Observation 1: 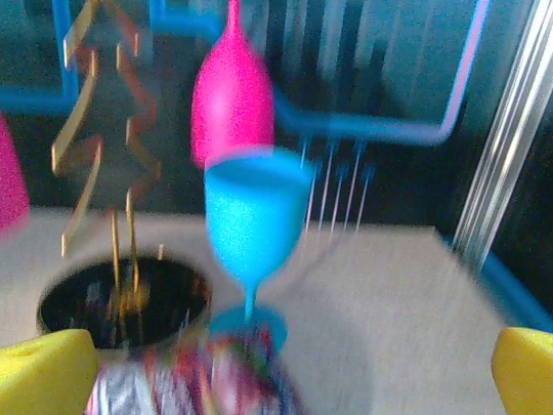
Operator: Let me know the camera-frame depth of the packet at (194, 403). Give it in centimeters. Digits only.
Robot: 27.3
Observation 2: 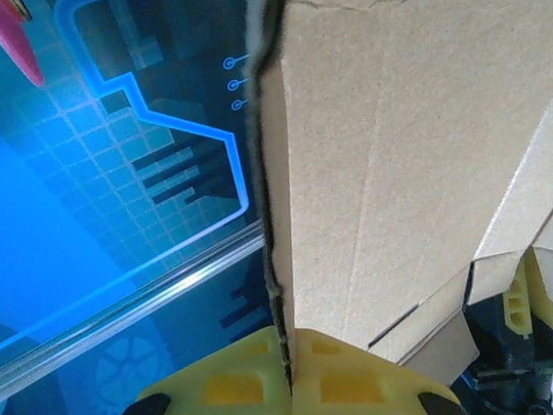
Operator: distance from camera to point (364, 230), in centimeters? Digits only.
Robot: 12.3
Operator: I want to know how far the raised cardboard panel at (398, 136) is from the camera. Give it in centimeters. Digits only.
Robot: 10.4
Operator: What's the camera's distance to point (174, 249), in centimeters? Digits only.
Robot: 76.6
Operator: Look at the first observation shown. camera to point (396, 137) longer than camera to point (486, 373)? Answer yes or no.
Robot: Yes
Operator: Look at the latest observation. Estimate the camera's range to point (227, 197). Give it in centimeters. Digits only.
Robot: 74.1
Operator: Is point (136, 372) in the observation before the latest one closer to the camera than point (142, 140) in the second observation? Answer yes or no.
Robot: Yes
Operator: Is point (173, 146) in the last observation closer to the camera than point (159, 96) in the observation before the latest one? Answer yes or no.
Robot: No
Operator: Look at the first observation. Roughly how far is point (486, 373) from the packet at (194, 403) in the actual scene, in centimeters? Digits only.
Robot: 26.3
